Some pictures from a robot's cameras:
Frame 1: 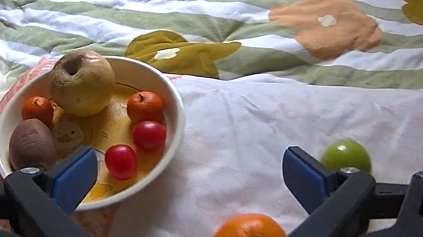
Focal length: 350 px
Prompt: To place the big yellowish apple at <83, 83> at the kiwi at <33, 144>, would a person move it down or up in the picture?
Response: down

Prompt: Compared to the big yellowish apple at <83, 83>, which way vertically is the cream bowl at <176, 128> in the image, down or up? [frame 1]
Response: down

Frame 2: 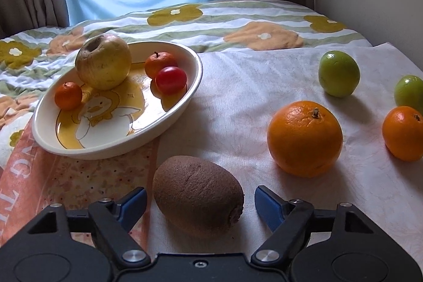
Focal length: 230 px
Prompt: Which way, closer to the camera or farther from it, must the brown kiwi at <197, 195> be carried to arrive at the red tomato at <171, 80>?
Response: farther

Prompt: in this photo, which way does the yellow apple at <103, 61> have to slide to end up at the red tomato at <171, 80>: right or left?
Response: right

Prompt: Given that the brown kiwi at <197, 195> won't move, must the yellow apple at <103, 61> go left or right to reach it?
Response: right

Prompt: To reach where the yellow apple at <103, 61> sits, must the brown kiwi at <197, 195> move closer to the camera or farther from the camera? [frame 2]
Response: farther

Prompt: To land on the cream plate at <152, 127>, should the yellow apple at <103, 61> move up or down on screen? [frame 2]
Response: down

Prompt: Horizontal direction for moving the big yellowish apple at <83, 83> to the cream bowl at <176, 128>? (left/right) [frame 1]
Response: right

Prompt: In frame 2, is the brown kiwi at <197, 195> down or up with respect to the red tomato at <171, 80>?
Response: down

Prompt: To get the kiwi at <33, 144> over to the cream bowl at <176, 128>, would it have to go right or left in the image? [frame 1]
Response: right

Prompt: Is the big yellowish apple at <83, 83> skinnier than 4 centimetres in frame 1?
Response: no

